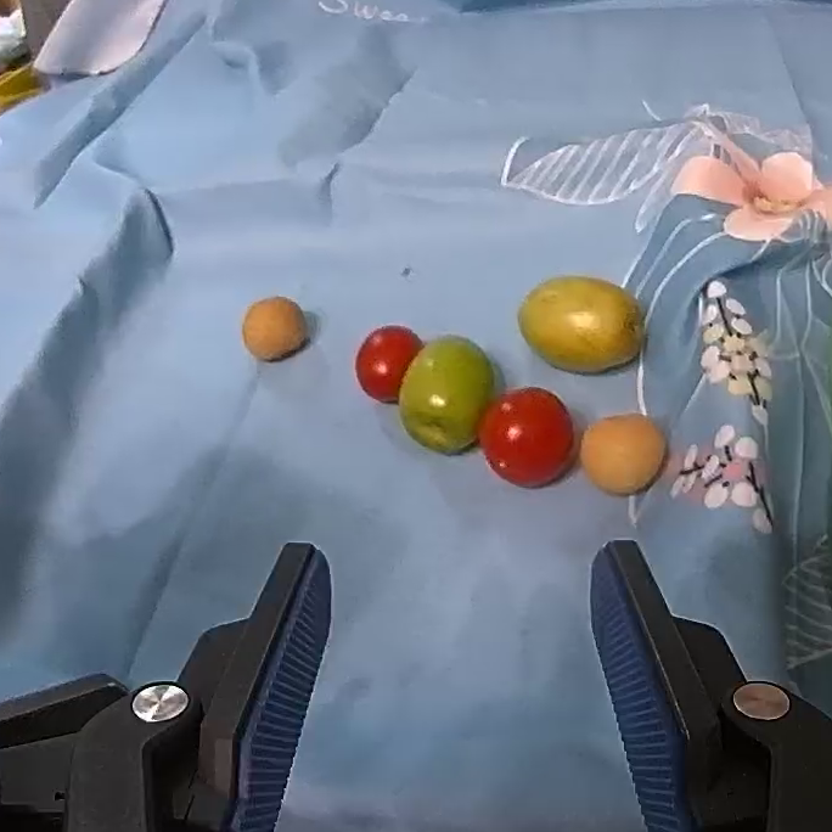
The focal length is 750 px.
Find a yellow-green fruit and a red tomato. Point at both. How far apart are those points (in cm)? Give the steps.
Yellow-green fruit: pixel (582, 325), depth: about 25.9 cm
Red tomato: pixel (389, 361), depth: about 27.2 cm
Difference across the image: about 6.9 cm
Depth difference = 27.2 - 25.9 = 1.3 cm
Straight-line distance = sqrt(difference across the image^2 + depth difference^2) = sqrt(6.9^2 + 1.3^2) = 7.0 cm
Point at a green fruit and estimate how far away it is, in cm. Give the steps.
Location: (444, 392)
Edge pixels: (424, 447), (467, 341)
Size in the image = sqrt((467 - 424)^2 + (447 - 341)^2) = 114 px
Real size: about 3.9 cm
Depth = focal length * real size / size in the image = 750 * 3.9 / 114 = 25.7 cm
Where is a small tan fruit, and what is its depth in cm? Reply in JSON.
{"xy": [274, 327], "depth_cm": 29.7}
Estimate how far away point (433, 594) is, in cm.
22.4
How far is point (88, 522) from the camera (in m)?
0.259
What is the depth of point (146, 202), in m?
0.357
